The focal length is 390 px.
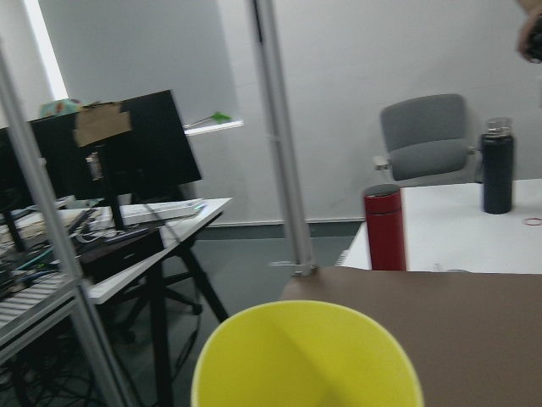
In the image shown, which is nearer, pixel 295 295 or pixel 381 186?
pixel 295 295

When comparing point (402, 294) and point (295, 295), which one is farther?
point (295, 295)

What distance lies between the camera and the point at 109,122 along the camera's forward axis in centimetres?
127.2

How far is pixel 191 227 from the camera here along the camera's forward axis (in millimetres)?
1351

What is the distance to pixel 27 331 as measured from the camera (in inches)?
33.73

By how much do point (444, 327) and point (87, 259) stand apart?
3.053ft

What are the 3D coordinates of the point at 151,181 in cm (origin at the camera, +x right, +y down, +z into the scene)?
(-41.9, -8.4, 137.5)

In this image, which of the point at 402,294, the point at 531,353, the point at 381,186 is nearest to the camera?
the point at 531,353

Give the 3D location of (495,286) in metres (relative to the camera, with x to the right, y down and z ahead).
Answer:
(0.301, 0.108, 0.525)

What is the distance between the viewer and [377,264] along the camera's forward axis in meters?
0.667

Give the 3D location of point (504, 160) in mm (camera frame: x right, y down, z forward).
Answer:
(559, -106, 940)

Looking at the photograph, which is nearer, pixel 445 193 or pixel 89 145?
pixel 445 193

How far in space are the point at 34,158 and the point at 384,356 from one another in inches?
36.43

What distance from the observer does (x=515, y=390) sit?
1.227 feet

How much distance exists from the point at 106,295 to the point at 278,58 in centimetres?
74.5

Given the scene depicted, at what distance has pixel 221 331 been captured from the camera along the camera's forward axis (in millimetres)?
195

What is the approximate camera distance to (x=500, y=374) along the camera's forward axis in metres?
0.395

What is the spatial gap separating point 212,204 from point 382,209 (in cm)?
106.1

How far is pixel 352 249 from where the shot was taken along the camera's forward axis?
2.923ft

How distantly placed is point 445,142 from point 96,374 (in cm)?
203.0

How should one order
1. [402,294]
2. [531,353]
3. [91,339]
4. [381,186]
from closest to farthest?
[531,353]
[402,294]
[381,186]
[91,339]

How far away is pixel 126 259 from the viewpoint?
1.128 meters

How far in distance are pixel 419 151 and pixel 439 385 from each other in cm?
199.5
